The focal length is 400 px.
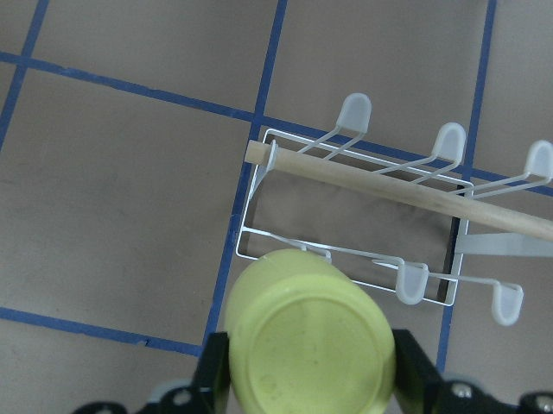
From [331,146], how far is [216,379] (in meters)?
0.32

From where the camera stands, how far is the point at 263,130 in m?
0.41

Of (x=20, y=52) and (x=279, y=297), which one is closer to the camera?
(x=279, y=297)

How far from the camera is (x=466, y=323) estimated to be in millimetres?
418

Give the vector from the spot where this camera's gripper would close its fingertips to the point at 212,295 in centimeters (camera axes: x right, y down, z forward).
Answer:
(-7.8, 2.9, 23.1)

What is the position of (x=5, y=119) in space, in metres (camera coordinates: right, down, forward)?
(-0.267, -0.083, 0.385)

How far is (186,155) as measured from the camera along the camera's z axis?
1.317ft

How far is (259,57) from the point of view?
0.42 meters

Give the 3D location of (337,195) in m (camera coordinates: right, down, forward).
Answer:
(0.058, -0.010, 0.416)

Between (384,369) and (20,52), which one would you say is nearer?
(384,369)

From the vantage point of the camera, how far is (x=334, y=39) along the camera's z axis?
434 millimetres

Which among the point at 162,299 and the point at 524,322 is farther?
the point at 524,322

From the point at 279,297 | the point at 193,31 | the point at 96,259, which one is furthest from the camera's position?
the point at 193,31

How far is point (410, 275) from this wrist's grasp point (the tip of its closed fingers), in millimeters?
122

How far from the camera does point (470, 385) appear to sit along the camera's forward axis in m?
0.11

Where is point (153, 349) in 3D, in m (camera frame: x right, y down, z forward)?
(-0.122, 0.138, 0.379)

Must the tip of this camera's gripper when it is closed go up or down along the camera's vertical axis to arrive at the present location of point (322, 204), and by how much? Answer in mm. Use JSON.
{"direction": "up", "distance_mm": 60}

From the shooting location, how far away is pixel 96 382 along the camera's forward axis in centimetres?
37.0

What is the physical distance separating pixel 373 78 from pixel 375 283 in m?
0.22

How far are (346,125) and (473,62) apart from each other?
280 millimetres

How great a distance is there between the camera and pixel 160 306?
38.4 centimetres

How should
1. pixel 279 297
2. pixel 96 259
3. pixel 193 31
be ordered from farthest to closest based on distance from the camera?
pixel 193 31, pixel 96 259, pixel 279 297

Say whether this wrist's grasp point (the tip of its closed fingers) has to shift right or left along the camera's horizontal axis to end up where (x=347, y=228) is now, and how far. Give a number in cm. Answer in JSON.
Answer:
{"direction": "right", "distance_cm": 5.8}

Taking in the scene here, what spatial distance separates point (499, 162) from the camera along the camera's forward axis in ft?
1.45

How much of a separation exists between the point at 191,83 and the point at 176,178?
10.0 cm

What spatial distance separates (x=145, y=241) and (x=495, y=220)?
301 mm

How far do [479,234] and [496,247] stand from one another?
0.07 m
